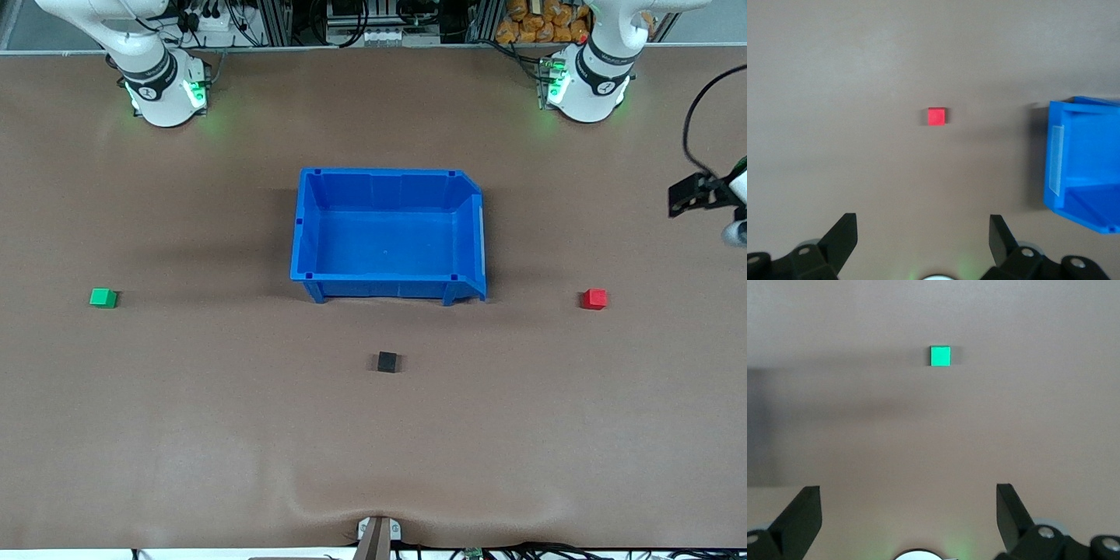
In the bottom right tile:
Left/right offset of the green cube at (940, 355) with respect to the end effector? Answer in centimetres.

right by 3.5 centimetres

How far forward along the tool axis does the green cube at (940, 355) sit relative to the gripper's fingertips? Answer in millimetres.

408 millimetres

